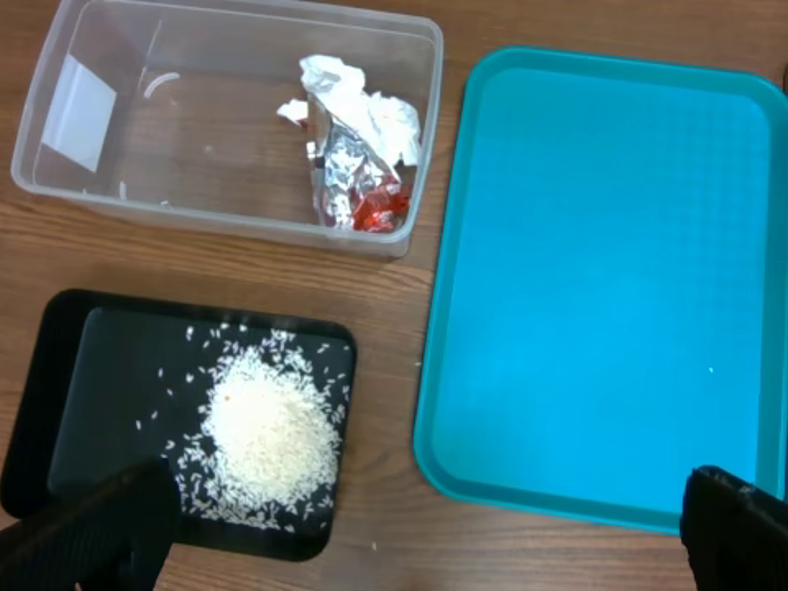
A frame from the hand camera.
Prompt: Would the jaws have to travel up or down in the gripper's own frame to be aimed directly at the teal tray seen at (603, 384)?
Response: down

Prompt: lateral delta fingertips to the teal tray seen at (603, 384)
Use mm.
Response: right by 147 millimeters

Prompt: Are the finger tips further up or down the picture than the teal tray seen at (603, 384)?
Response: down

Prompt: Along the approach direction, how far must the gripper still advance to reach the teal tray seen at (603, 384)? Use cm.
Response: 30.8 centimeters

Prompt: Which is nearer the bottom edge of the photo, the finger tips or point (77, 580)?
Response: point (77, 580)

